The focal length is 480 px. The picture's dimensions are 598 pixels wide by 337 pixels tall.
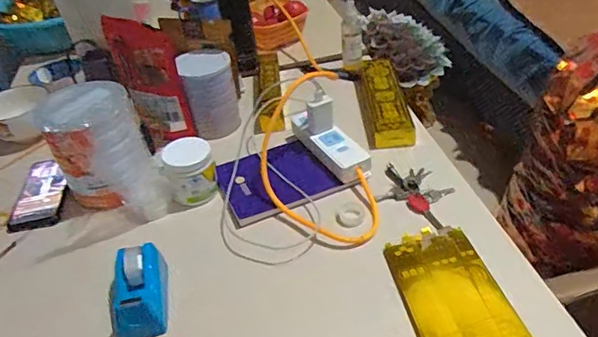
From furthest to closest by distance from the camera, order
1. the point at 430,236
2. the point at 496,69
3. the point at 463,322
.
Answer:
the point at 496,69 → the point at 430,236 → the point at 463,322

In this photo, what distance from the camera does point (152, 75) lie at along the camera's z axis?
0.83 meters

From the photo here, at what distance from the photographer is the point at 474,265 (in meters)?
0.61

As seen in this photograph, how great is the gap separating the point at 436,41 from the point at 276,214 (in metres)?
1.16

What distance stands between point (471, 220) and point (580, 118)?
0.32 metres

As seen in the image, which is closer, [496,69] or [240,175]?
[240,175]

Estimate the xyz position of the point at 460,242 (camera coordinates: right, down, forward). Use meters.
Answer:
(0.213, 0.098, 0.636)

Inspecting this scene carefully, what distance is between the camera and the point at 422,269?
607 millimetres

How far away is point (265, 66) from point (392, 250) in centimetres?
55.7

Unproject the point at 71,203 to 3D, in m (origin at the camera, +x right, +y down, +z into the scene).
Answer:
(-0.355, 0.055, 0.769)

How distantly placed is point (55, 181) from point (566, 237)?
96.8 centimetres

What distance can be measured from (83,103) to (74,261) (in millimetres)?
232

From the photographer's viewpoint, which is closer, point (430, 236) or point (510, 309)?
point (510, 309)

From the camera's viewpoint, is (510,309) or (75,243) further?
(75,243)

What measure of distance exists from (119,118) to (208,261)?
0.25 m

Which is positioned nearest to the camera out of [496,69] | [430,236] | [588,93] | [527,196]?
[430,236]

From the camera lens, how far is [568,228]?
96.0 cm

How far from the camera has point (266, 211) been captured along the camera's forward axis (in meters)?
0.73

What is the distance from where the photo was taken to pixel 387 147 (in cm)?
82.5

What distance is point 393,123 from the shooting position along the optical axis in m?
0.83

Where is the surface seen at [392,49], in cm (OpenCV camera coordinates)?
(31.3, -39.9, 161.2)

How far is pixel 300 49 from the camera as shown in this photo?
3.912 feet

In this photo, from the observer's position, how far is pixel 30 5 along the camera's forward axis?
1278 mm
